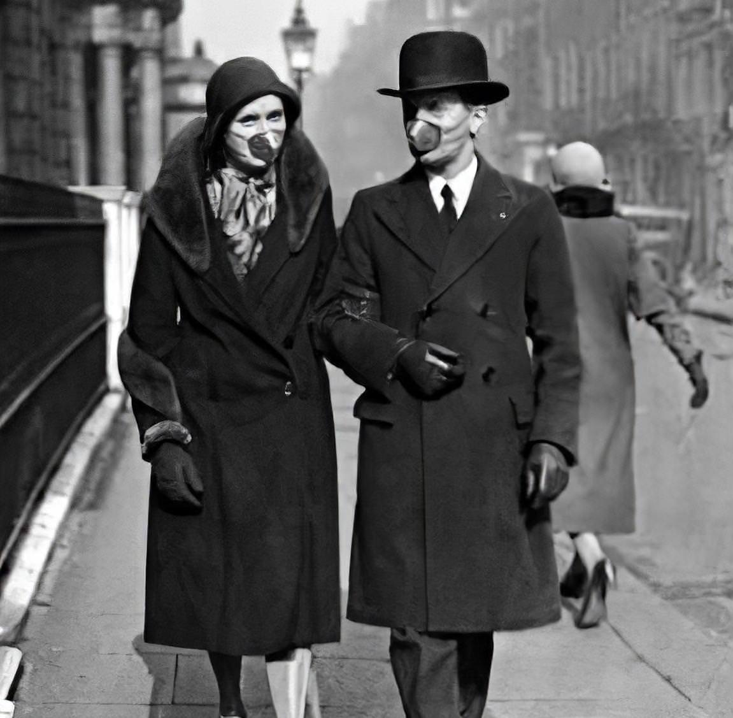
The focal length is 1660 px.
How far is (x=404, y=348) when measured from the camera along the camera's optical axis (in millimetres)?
4066

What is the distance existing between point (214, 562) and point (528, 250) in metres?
1.16

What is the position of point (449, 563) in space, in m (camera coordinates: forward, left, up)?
(4.17, -0.21, -0.51)

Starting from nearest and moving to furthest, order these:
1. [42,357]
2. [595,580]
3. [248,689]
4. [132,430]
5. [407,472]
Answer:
[407,472]
[248,689]
[595,580]
[42,357]
[132,430]

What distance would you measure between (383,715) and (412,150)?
1849 millimetres

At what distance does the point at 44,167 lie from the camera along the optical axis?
25.3 metres

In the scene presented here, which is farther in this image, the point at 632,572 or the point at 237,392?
the point at 632,572

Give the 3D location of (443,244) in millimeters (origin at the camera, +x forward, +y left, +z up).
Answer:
(4172, -194, 287)

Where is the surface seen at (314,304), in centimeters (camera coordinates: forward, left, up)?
(436, 14, 14)

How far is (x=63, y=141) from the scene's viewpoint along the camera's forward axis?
3134 cm

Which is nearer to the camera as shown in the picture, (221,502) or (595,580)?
(221,502)

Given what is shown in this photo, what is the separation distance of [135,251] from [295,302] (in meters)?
9.80

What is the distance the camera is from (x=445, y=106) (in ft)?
13.5

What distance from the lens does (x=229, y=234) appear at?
434cm

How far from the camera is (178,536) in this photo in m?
4.38

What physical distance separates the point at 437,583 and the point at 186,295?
100cm

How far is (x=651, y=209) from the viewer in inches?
1432

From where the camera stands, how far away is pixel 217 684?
17.0 ft

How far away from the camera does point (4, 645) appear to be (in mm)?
5574

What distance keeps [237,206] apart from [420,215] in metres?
0.49

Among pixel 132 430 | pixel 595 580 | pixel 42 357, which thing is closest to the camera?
pixel 595 580

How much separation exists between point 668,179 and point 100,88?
1254cm

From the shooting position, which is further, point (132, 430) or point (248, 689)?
point (132, 430)
